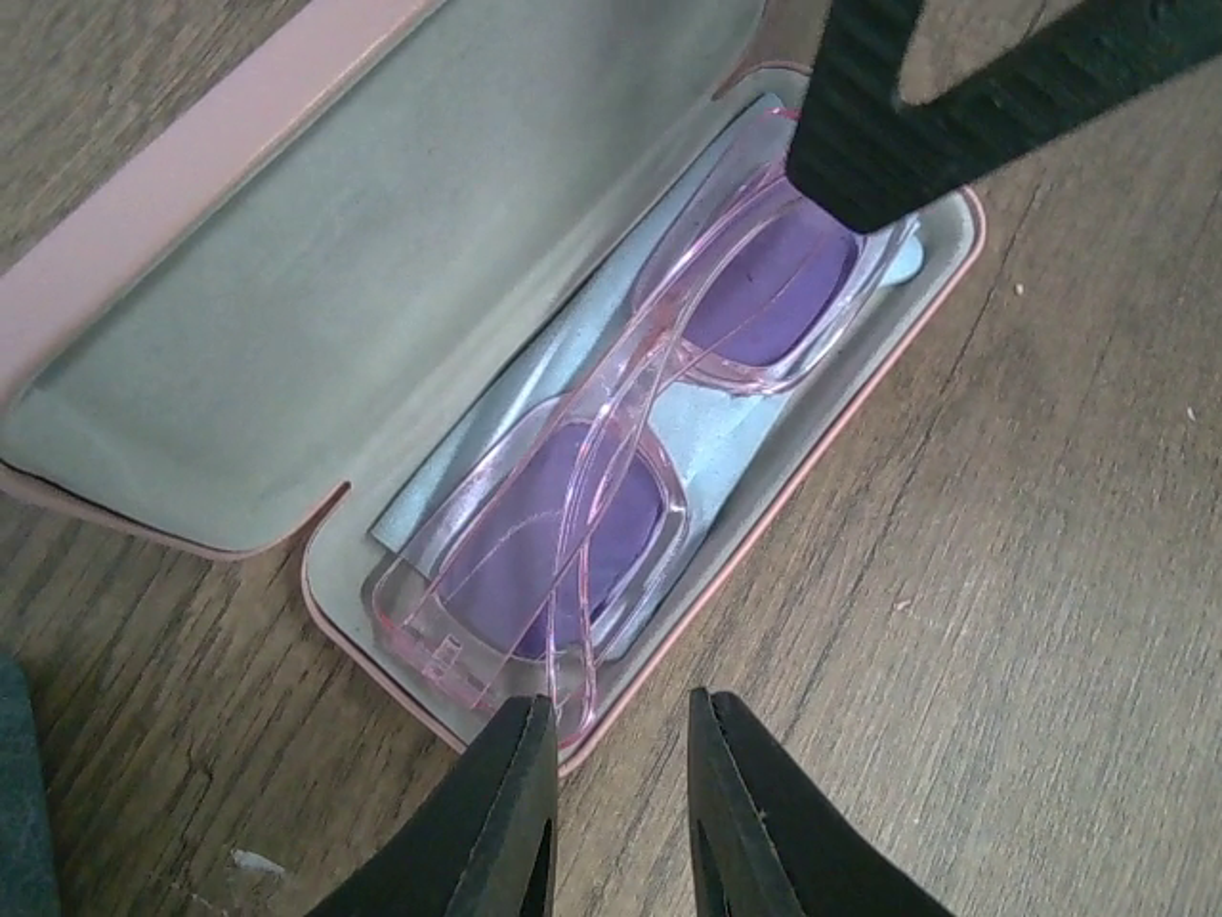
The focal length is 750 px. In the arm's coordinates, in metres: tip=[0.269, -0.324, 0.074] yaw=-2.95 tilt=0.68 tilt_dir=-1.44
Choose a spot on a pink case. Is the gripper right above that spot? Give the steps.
Pink case: pixel (96, 256)
Spot straight below the gripper: (612, 709)
Error right in the image ~ -0.062 m
Error up in the image ~ 0.056 m
Image right, in the arm's axes = (cos(yaw), sin(yaw)) = (cos(-2.95), sin(-2.95)) = (-0.982, -0.190)
Image up, in the arm's axes = (-sin(yaw), cos(yaw)) = (0.190, -0.982)
Move = error right * image right + error up * image up = -0.062 * (-0.982, -0.190) + 0.056 * (0.190, -0.982) = (0.072, -0.043) m
Target = tip + move = (0.269, -0.324) + (0.072, -0.043) = (0.341, -0.367) m
Distance to move = sqrt(0.072**2 + (-0.043)**2) = 0.084 m
Lined up (within 0.02 m)? 0.084 >= 0.02, so no
